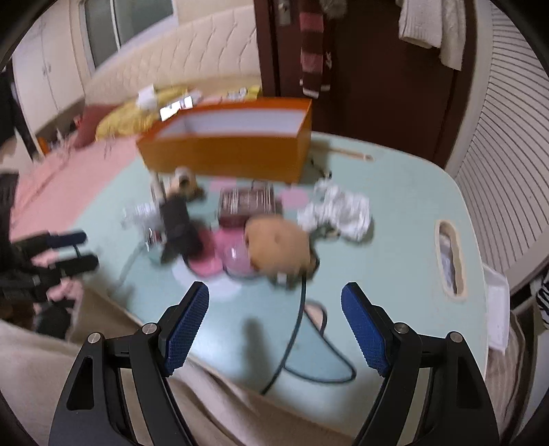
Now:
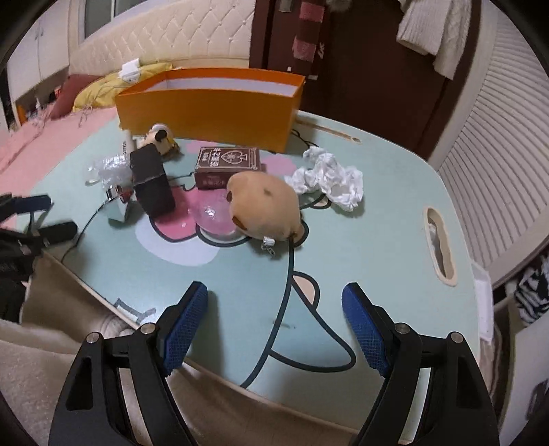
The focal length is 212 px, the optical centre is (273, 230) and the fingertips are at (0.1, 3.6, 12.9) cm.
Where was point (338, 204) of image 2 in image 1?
[346, 237]
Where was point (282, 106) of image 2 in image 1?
[289, 144]
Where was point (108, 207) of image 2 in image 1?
[148, 250]
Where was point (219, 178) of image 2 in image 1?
[239, 220]
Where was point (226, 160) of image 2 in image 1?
[244, 203]
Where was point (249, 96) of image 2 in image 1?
[258, 139]
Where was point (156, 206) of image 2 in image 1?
[186, 247]
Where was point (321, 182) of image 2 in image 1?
[330, 216]
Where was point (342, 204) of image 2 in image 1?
[350, 236]
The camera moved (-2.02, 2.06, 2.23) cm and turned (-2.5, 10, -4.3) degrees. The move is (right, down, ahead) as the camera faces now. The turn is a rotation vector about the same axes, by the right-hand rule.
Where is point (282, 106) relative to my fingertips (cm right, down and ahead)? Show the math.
In image 1: (289, 144)
Lens distortion: too large to triangulate
Depth ≈ 16.9 cm
Right of the camera ≈ 0.8 cm
Down from the camera ≈ -11.3 cm
From the fingertips = (right, down, depth) - fingertips = (0.8, -11.3, 16.9) - (0.1, 3.6, 12.9) = (0.7, -14.9, 4.0) cm
Is that point where the fingertips would close? no
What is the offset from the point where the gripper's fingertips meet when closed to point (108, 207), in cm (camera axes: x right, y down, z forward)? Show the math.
In image 1: (148, 250)
Lens distortion: too large to triangulate
Depth ≈ 13.5 cm
Right of the camera ≈ -13.7 cm
Down from the camera ≈ -2.0 cm
From the fingertips = (right, down, depth) - fingertips = (-13.7, -2.0, 13.5) - (0.1, 3.6, 12.9) = (-13.8, -5.6, 0.6) cm
Is that point where the fingertips would close? no
